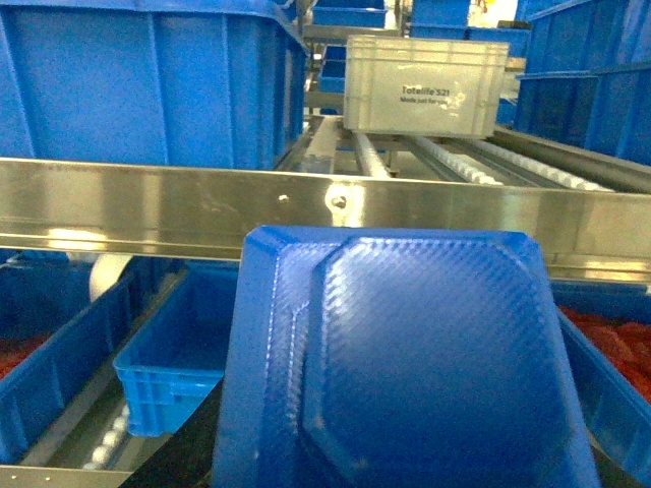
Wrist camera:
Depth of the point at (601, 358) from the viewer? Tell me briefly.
About 31.8 in from the camera.
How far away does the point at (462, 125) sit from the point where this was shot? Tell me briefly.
Approximately 40.5 in.
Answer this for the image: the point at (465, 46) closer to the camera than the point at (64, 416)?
Nope.
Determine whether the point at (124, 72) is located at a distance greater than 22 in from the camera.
Nope.
